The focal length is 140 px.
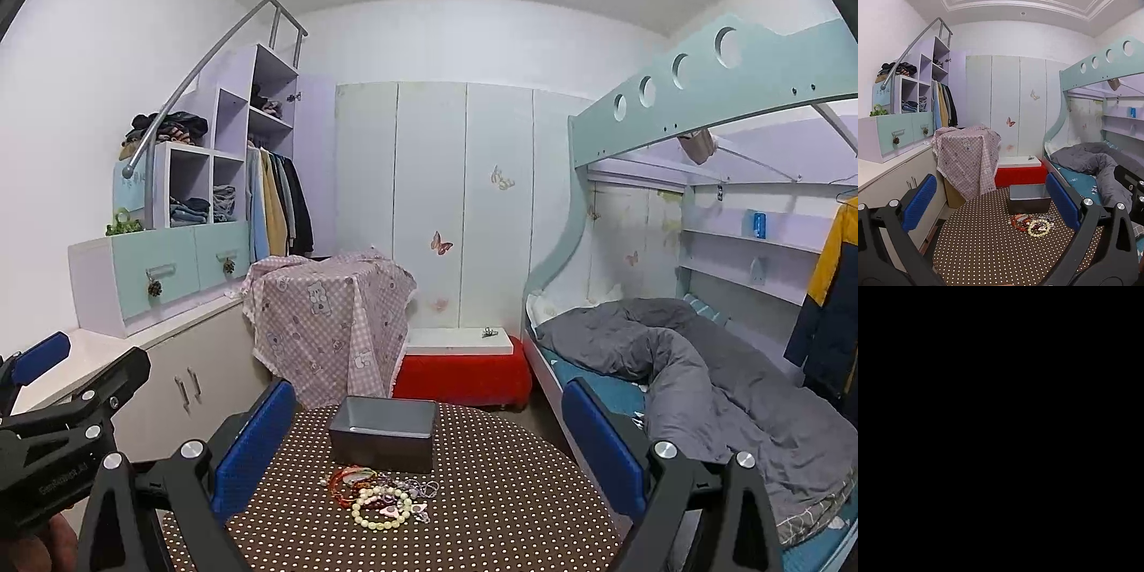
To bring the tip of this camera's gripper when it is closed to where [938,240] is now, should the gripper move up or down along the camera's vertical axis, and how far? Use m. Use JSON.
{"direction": "down", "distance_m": 0.248}

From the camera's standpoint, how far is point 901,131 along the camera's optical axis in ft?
2.55

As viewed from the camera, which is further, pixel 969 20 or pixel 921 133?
pixel 969 20

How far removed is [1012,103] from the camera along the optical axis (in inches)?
70.81

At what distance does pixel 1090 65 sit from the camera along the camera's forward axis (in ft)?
3.12

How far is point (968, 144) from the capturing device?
45.72 inches

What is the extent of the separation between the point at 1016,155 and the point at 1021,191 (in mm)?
1478

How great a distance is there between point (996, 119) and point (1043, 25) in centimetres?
181.0

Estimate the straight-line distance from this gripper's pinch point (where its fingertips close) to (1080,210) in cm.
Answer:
9.0

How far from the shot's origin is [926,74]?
1128mm

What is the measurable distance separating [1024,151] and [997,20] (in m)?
2.14

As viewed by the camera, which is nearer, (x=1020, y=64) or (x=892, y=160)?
(x=892, y=160)

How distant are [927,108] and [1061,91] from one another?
5.797ft

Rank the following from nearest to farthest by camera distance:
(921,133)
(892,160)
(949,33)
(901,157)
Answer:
1. (892,160)
2. (901,157)
3. (921,133)
4. (949,33)

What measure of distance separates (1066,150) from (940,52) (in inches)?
84.78

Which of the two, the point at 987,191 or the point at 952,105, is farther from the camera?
the point at 952,105

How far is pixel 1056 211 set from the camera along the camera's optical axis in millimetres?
413

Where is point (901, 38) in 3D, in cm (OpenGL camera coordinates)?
(-108.4, 114.9, -84.2)

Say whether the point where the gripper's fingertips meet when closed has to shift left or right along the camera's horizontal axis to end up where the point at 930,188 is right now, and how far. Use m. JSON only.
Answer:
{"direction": "left", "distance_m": 0.046}

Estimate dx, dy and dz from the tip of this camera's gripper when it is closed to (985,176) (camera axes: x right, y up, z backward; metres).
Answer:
(-0.124, -0.257, -1.000)

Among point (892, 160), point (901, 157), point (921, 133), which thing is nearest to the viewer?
point (892, 160)

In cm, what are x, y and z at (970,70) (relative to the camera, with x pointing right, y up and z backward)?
(-41.0, 100.1, -167.0)

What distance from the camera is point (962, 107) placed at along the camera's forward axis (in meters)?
1.71

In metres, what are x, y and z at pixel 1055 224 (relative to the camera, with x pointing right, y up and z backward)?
(0.178, -0.260, -0.350)

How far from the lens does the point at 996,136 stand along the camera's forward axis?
169.6cm

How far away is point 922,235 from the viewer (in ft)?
2.47

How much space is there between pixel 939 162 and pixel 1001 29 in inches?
80.14
